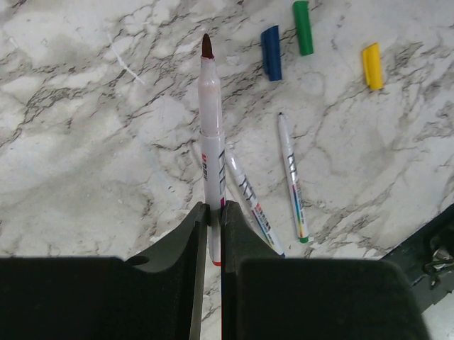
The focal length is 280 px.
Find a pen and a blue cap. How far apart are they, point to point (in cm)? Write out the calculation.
Pen: at (286, 143), depth ≈ 24.6 cm
Blue cap: at (270, 37), depth ≈ 21.9 cm
Difference across the image ≈ 8.3 cm
Depth difference = 24.6 - 21.9 = 2.7 cm
Straight-line distance = sqrt(difference across the image^2 + depth difference^2) = sqrt(8.3^2 + 2.7^2) = 8.7 cm
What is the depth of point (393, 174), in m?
0.307
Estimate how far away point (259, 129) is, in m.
0.242
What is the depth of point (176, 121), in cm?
21.7
